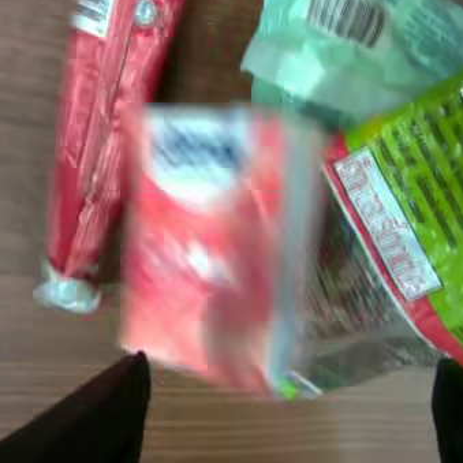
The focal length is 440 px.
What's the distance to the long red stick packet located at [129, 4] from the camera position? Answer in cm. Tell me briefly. Looks like 12.6 cm.
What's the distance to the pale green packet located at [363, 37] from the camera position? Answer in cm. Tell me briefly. Looks like 13.4 cm.
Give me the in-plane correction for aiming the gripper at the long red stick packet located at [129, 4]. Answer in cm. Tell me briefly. Roughly 4.7 cm to the left and 7.4 cm up.
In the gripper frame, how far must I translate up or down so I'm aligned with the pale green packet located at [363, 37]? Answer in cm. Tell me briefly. It's 6.5 cm up.
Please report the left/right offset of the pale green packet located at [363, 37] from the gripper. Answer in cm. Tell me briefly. 2.2 cm to the right.
